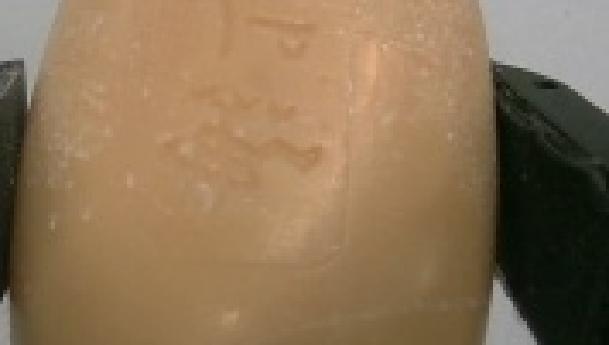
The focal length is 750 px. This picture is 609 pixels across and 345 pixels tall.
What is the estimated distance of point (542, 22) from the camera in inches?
8.36

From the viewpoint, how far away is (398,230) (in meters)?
0.079

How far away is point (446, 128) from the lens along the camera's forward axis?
0.086 m

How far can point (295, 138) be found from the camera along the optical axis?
0.256 ft

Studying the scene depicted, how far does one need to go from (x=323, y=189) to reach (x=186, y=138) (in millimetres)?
15

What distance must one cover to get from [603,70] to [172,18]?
16.0cm

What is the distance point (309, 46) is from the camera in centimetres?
8.2

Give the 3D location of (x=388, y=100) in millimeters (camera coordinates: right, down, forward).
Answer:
(9, -8, 82)

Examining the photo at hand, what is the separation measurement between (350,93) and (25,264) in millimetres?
41

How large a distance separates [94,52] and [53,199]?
1.8 cm

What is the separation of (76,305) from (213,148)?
0.022 metres

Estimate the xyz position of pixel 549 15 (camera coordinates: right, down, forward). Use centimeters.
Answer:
(6.6, -4.4, 21.3)

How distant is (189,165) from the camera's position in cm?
7.7

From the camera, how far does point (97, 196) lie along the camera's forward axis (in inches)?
3.07

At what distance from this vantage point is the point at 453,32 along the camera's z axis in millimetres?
92

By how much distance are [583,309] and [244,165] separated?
0.127ft

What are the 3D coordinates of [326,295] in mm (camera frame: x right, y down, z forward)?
(2, 12, 75)

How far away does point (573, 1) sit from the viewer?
21.5 centimetres
